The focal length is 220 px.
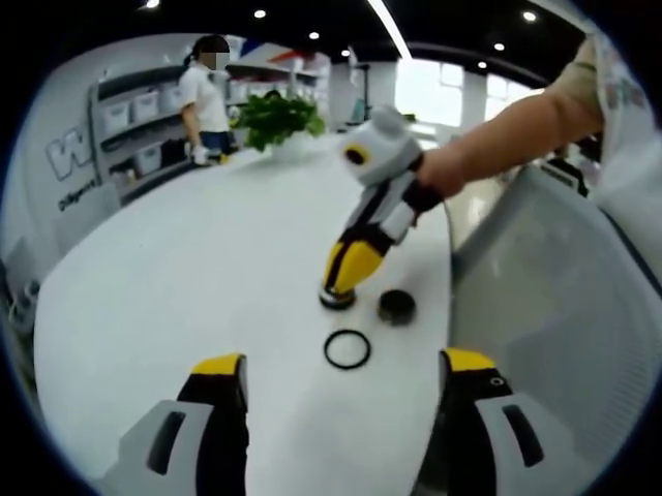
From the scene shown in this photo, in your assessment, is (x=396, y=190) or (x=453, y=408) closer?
(x=453, y=408)

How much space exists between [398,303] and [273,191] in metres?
0.459

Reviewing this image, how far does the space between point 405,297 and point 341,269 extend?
0.292 ft

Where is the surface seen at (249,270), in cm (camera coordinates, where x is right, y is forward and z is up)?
(-12.9, 30.4, -2.2)

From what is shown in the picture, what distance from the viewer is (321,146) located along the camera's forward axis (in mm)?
1119

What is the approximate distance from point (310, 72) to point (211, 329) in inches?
159.78

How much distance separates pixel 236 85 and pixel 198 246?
9.451 feet

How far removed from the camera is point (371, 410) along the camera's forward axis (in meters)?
0.155

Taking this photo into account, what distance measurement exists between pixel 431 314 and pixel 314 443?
0.614ft

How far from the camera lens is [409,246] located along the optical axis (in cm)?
34.5

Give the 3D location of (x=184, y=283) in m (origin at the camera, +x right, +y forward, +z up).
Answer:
(-0.237, 0.278, -0.044)

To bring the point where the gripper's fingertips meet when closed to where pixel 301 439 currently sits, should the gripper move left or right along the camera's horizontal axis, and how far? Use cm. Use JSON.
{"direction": "left", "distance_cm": 3.4}

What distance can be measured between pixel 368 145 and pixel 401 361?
0.215 metres

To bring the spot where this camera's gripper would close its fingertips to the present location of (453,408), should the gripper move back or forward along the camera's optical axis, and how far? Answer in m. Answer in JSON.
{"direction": "back", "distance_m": 0.051}

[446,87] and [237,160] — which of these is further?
[446,87]

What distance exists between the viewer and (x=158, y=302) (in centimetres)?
24.5

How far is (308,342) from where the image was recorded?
21.3cm

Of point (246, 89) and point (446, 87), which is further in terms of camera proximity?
point (446, 87)

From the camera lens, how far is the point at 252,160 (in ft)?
3.044

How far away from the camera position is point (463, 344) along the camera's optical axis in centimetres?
23.2

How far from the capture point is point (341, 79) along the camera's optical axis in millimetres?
3565

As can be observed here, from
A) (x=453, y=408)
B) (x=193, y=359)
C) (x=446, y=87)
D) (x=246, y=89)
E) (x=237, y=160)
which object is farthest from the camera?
(x=446, y=87)

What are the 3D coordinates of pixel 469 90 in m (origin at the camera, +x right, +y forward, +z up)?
(2.737, 3.029, 3.454)

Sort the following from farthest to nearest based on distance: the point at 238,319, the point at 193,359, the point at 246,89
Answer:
the point at 246,89, the point at 238,319, the point at 193,359

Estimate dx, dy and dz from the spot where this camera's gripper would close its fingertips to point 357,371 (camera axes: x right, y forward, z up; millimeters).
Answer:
(14, 72, -51)

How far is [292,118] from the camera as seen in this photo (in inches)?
26.28

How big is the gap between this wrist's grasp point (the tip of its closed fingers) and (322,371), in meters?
0.091
